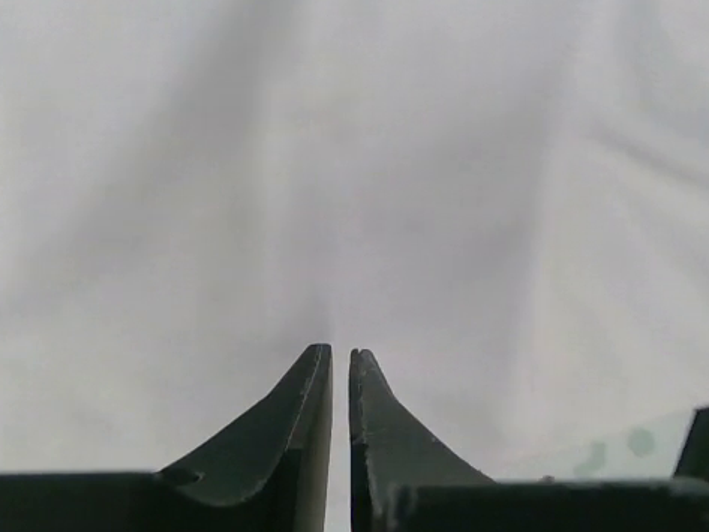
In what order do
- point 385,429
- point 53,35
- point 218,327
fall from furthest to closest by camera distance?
point 218,327, point 53,35, point 385,429

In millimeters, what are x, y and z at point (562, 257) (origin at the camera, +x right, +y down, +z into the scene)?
(68, -3, 187)

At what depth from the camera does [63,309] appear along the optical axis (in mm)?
183

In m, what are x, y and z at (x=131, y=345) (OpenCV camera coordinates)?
(-0.072, 0.025, 0.189)

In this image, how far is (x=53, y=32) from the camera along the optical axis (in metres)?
0.153

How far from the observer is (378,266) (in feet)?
0.605

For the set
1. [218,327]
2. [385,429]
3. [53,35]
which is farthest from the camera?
[218,327]

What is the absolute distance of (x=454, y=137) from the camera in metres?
0.170

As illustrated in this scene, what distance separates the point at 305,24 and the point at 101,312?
0.351ft

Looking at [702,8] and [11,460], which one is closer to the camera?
[702,8]

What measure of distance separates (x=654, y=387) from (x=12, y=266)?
219 millimetres

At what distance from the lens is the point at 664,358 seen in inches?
8.08

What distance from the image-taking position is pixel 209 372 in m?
0.195

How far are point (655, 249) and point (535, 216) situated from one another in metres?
0.044

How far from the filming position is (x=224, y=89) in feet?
0.529

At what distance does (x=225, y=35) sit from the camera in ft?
0.512

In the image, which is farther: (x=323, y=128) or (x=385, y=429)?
(x=323, y=128)

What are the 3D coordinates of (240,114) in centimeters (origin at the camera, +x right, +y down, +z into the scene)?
(-3.2, -4.2, 16.4)

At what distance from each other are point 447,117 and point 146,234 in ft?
0.313

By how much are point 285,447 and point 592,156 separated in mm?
137

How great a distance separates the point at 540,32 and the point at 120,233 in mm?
134

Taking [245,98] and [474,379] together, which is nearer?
[245,98]

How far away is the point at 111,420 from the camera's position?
0.200 meters
